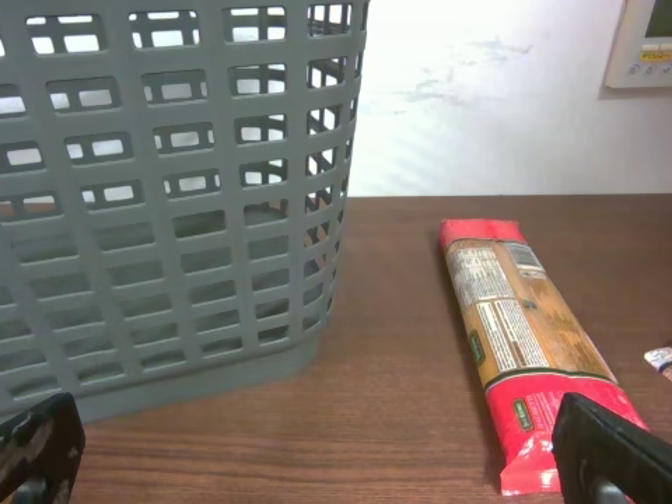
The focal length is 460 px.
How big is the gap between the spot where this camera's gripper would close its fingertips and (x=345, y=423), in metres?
0.22

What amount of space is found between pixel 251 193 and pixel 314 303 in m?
0.10

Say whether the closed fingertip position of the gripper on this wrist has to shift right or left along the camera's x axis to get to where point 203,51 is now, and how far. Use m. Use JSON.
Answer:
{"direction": "left", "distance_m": 0.050}

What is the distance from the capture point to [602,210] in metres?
0.58

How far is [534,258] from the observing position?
16.94 inches

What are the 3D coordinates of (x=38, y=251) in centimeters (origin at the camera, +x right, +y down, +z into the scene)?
(-14.3, 0.0, 21.2)

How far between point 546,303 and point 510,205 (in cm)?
25.8

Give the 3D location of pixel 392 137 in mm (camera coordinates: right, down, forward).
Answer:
(73, -147, 586)

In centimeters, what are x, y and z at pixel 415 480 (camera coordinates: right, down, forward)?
(4.6, 13.2, 26.3)

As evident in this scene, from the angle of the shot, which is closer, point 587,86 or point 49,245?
point 49,245

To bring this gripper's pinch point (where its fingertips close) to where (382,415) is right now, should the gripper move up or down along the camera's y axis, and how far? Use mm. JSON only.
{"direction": "down", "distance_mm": 74}

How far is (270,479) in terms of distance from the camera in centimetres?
26.3

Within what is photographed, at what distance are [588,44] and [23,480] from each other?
64.1 centimetres

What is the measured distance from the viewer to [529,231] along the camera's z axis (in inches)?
20.86

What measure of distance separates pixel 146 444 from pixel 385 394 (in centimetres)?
16.0

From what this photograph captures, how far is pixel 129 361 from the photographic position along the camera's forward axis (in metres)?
0.27

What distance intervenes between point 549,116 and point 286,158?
0.47m

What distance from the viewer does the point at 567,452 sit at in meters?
0.09

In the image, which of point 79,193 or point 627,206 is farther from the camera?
point 627,206

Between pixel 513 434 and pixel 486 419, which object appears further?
pixel 486 419

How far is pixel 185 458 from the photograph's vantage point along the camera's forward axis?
274 millimetres

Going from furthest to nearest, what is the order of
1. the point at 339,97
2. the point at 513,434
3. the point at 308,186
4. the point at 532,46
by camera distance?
the point at 532,46 → the point at 513,434 → the point at 308,186 → the point at 339,97

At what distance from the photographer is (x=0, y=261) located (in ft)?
0.67

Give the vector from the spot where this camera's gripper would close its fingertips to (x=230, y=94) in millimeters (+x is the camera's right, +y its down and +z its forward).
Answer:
(-42, -102, 99)

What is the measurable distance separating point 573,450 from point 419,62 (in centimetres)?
52.9

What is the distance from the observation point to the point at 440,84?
1.817ft

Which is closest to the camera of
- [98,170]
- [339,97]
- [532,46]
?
[98,170]
